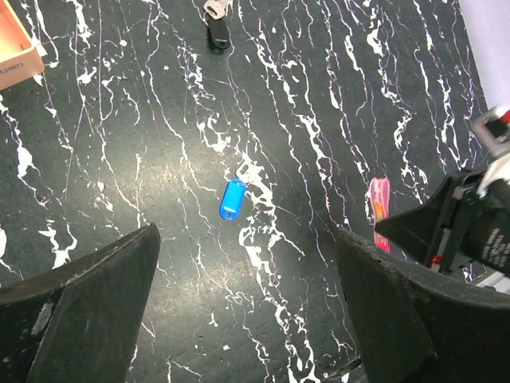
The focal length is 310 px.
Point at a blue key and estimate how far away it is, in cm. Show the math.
Position in the image: (236, 187)
Endpoints: (226, 219), (239, 179)
Size in the image = sqrt((239 - 226)^2 + (219 - 179)^2) = 42 px
Real size: about 4.8 cm
Distance from the camera = focal length * real size / size in the image = 310 * 4.8 / 42 = 35.4 cm
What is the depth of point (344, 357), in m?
0.404
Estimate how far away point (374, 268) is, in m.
0.101
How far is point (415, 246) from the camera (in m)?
0.331
